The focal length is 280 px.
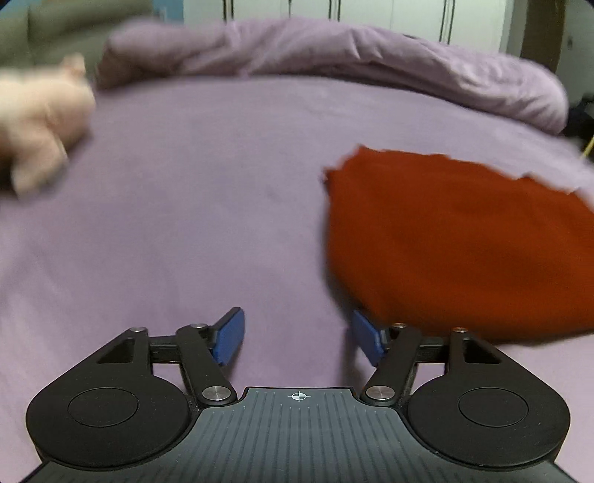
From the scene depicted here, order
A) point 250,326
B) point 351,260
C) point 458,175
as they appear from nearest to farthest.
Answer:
point 250,326, point 351,260, point 458,175

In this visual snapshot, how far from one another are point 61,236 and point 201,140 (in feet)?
0.73

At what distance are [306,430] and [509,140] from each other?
64.3cm

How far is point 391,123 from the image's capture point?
0.41 metres

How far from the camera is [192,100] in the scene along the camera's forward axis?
0.49m

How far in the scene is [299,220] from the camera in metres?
0.23

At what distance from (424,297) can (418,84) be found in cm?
68.2

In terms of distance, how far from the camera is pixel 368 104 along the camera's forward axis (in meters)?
0.47

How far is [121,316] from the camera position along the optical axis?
0.527 feet

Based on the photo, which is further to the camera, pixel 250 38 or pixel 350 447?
pixel 250 38

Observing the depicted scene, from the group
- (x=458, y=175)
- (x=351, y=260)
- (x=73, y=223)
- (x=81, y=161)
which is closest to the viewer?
(x=351, y=260)

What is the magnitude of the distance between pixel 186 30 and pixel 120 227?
2.493ft

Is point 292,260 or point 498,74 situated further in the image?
point 498,74

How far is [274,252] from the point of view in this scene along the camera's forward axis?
0.21 meters

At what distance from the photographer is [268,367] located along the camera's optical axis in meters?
0.14

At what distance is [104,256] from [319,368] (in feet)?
0.64

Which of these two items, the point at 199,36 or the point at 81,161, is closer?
the point at 81,161

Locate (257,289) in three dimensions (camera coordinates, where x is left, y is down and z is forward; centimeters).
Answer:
(2.7, 2.9, 18.3)

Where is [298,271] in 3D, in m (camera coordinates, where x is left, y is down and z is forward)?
(0.000, 0.018, 0.195)

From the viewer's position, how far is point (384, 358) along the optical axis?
0.08 m

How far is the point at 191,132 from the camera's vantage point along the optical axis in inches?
14.59

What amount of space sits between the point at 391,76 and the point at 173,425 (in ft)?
2.59

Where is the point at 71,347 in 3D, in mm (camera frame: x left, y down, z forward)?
(159, 71, 136)
